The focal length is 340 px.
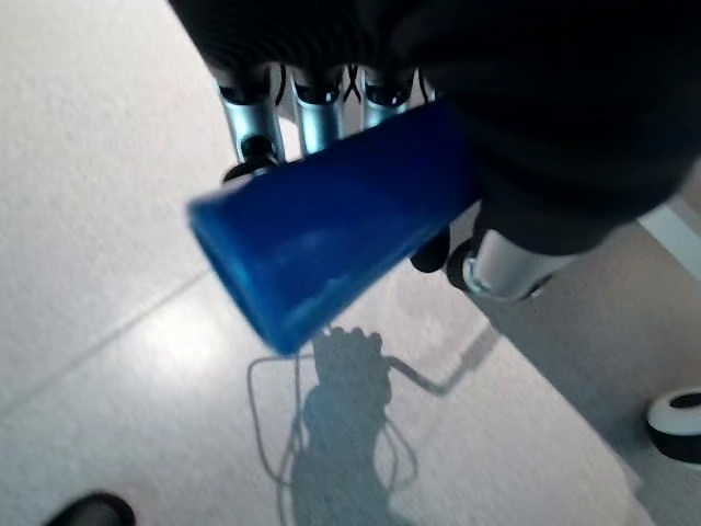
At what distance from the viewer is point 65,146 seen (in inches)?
13.56

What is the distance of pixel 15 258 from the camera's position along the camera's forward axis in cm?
29.8

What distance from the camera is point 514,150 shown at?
0.069 m

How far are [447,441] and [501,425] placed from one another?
0.071 meters

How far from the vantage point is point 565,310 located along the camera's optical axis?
47.1 centimetres

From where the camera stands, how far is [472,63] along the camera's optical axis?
0.059 metres

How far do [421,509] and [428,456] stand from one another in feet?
0.153

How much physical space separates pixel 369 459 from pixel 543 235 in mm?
310

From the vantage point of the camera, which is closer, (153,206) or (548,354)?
(153,206)

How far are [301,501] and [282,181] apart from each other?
31.6 cm

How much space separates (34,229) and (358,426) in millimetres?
352

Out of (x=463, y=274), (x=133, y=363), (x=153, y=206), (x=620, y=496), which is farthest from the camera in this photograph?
(x=620, y=496)

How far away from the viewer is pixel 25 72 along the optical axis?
0.358 m

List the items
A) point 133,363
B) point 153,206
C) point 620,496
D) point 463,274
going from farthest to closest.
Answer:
point 620,496 → point 153,206 → point 133,363 → point 463,274

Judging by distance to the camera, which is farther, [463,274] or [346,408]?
[346,408]

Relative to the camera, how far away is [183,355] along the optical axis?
1.028ft

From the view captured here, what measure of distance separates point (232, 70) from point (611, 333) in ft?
1.856

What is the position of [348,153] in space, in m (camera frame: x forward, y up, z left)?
(0.082, 0.031, 0.002)

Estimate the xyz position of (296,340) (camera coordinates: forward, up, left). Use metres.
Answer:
(0.080, -0.014, 0.014)

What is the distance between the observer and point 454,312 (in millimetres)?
417

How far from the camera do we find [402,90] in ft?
0.325

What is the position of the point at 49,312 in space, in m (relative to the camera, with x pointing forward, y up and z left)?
(0.293, -0.027, 0.264)

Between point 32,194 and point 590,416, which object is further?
point 590,416
